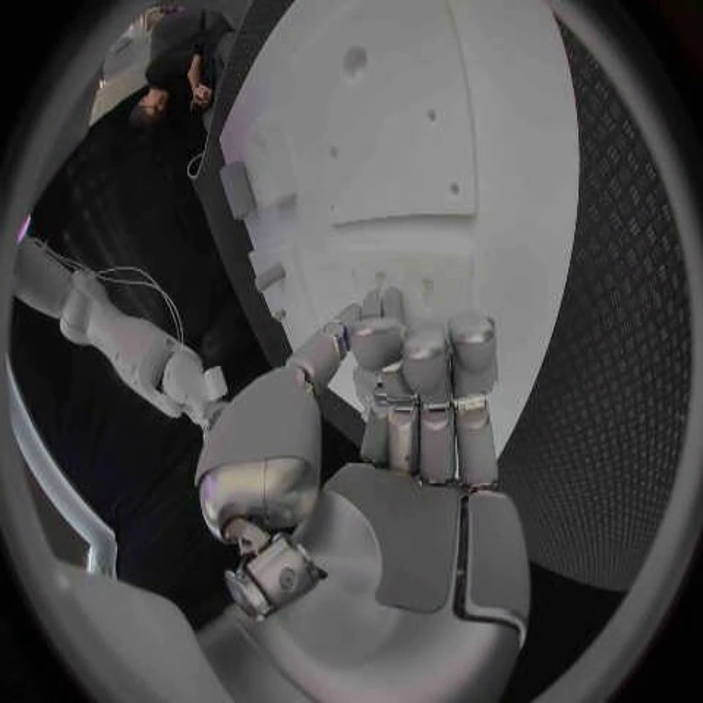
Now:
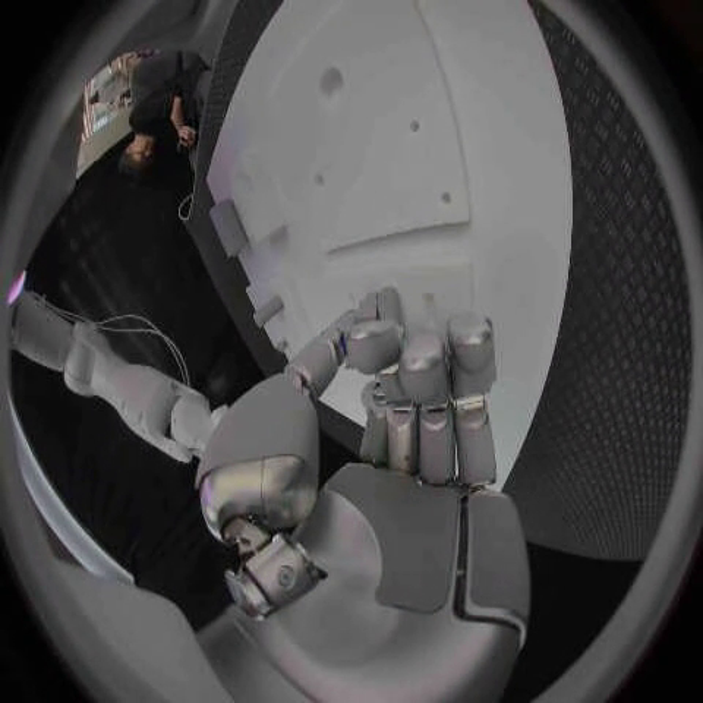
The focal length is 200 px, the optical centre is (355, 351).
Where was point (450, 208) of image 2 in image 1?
[457, 200]
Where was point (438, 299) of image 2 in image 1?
[438, 287]
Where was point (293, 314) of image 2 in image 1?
[294, 283]
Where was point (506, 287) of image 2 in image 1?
[504, 287]
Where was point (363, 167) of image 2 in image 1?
[378, 147]
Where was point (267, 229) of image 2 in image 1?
[276, 195]
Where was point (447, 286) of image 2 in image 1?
[447, 275]
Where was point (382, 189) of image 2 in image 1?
[394, 172]
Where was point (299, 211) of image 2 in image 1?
[310, 182]
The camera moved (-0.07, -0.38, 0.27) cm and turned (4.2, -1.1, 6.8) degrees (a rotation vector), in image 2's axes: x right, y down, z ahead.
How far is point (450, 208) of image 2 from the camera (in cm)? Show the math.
Same point in image 1: (457, 200)
Lens distortion: too large to triangulate
Depth by eye: about 8.0 cm
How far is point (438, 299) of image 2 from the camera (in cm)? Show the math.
Same point in image 1: (438, 287)
Lens distortion: too large to triangulate
Depth by eye: about 11.1 cm
